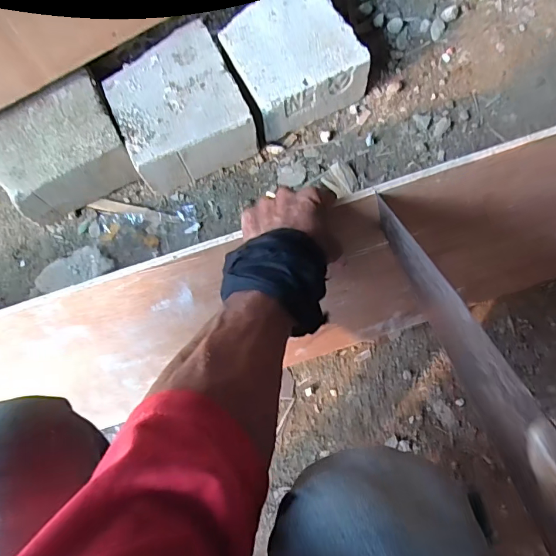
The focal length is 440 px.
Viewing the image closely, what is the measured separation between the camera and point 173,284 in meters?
0.478

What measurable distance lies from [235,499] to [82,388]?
0.428 m

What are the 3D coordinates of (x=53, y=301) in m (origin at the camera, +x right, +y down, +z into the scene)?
(-0.233, 0.024, 0.458)

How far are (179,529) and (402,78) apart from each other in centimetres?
85.0

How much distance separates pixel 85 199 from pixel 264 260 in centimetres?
50.7

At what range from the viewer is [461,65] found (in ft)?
2.706

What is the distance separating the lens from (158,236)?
2.452ft

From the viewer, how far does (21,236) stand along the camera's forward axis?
2.535 ft

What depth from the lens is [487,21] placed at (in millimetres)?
855

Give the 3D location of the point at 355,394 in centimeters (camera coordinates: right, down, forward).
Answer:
(11.2, 16.8, 63.8)

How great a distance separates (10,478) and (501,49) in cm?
96.4

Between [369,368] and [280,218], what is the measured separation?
326 millimetres

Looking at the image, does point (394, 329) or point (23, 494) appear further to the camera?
point (394, 329)

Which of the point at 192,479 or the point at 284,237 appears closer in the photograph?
the point at 192,479

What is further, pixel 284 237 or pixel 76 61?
pixel 76 61

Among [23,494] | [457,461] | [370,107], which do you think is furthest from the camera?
[370,107]

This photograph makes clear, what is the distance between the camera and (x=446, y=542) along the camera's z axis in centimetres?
19.4

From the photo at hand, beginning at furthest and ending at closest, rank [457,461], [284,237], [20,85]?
[20,85] > [457,461] > [284,237]

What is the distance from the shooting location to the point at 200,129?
0.693 meters

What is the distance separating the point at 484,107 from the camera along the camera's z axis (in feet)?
2.588

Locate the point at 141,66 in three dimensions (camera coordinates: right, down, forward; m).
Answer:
(-0.230, -0.355, 0.744)

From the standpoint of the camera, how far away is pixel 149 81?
73.3 centimetres

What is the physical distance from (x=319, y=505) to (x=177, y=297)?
0.323 m
